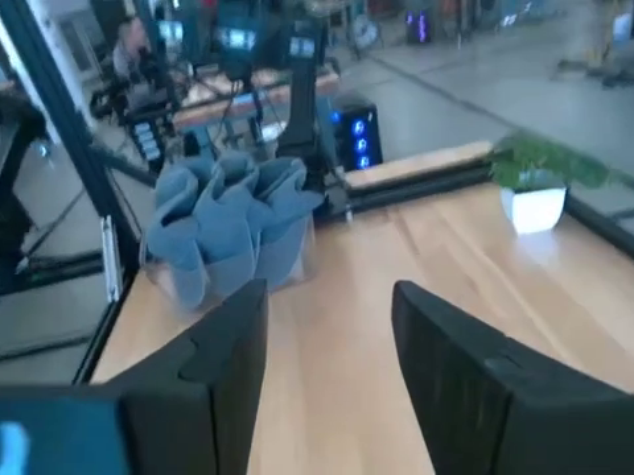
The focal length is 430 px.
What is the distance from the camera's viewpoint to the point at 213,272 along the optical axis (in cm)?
59.1

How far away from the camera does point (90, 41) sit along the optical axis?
3831 millimetres

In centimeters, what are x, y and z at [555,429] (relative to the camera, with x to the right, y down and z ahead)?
(2.9, 2.4, 5.4)

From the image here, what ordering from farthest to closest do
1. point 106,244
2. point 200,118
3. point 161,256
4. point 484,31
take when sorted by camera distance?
point 484,31 > point 200,118 > point 106,244 > point 161,256

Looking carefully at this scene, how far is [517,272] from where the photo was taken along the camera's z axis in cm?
57.0

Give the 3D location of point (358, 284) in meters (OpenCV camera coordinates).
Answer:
(0.058, 0.067, 0.617)

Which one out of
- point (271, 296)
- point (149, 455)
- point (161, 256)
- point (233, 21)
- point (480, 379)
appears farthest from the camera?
point (271, 296)

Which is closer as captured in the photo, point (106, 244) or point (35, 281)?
point (106, 244)

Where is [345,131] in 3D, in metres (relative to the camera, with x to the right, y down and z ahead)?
(0.186, -0.711, 2.890)

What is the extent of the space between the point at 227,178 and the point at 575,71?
4.234 metres

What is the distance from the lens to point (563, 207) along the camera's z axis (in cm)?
64.9

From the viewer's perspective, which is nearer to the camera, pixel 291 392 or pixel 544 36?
pixel 291 392

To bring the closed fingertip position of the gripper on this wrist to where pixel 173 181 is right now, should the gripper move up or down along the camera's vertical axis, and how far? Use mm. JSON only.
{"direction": "up", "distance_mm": 100}

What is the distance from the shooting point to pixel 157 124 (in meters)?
2.168

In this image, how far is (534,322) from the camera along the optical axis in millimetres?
492

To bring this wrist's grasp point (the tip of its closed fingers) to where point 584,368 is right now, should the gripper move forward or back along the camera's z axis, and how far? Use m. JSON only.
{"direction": "forward", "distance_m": 0.318}

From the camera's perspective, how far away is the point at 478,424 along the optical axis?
2.75 inches

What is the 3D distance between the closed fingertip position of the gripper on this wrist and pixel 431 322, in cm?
3.0

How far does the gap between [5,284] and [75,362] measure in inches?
13.01

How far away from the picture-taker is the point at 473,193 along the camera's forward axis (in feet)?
2.542

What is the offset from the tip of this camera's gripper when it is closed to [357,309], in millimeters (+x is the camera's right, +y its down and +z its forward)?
(48, 76, 463)

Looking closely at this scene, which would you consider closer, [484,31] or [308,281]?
[308,281]

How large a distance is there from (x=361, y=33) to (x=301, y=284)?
4.863 metres

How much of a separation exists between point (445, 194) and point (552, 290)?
306 millimetres

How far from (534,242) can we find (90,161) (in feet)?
2.299

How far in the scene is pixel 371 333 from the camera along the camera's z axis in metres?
0.528

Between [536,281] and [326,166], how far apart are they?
36.8cm
